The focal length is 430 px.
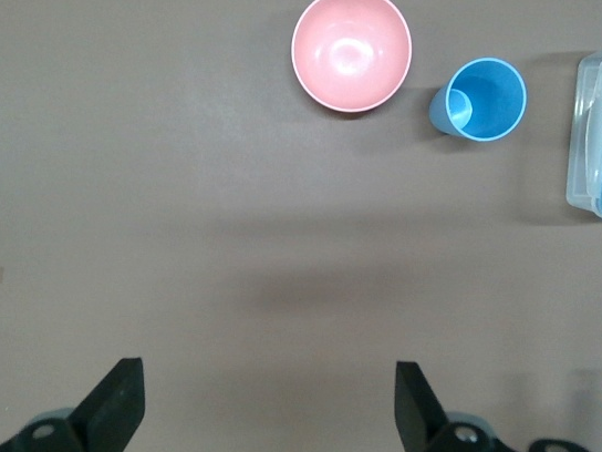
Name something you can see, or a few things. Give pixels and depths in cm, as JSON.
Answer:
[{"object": "pink bowl", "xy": [351, 49], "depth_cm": 51.3}, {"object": "blue cup", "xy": [481, 100], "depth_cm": 50.4}]

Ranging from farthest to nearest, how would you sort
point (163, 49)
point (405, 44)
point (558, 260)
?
point (558, 260) → point (163, 49) → point (405, 44)

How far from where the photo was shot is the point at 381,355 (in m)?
0.583

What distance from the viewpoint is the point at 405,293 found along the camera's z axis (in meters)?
0.569

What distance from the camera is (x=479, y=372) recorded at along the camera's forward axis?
58.6cm

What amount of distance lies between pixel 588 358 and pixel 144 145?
0.657 m

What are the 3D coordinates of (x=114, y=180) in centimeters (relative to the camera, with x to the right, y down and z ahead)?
(-24.0, -5.9, 54.8)

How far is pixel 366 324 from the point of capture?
576 millimetres

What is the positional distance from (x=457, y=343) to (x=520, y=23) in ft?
1.370

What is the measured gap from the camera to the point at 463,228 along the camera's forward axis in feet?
1.825

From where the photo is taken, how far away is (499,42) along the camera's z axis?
520 mm

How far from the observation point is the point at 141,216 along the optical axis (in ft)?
1.819

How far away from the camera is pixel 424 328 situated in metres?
0.577

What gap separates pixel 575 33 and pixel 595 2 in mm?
42

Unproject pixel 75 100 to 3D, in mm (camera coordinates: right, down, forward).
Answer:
(-284, -158, 532)

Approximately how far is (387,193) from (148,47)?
0.351 meters

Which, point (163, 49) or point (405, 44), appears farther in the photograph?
point (163, 49)

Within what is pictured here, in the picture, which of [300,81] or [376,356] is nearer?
[300,81]
